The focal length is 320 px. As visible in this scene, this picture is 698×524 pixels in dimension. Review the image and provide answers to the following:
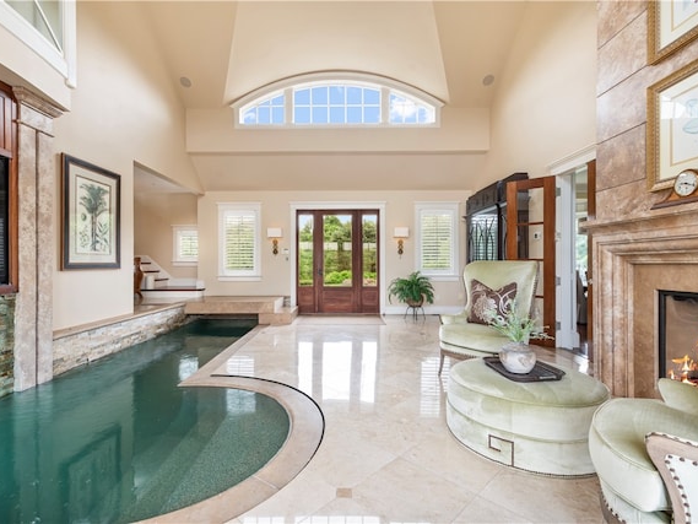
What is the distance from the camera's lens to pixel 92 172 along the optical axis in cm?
380

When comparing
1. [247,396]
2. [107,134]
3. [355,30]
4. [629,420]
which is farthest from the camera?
[355,30]

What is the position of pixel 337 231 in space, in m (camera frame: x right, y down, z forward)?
(-0.26, -0.67, 6.97)

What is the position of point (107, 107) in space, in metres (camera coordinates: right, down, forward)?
(-3.17, -2.02, 4.04)

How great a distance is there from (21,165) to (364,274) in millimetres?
5502

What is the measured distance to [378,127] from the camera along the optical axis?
6101 millimetres

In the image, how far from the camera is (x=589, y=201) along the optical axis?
12.2ft

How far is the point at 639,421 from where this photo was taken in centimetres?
139

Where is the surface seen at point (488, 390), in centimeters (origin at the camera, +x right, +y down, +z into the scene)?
(79, 73, 185)

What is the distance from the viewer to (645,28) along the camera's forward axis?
2.25 metres

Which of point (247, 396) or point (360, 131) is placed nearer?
point (247, 396)

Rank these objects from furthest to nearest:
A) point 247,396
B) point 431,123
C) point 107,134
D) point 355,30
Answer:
point 431,123
point 355,30
point 107,134
point 247,396

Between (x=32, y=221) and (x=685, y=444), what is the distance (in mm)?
4523

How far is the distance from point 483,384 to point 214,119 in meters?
6.38

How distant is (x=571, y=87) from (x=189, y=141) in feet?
20.0

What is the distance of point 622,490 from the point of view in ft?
3.86

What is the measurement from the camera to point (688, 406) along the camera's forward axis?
152 cm

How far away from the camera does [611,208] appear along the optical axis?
2.57 meters

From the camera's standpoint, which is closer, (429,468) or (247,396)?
(429,468)

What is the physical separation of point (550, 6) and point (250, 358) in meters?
5.72

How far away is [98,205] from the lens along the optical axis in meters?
3.93

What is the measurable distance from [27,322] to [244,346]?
2183 mm

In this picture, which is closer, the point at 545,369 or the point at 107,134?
the point at 545,369
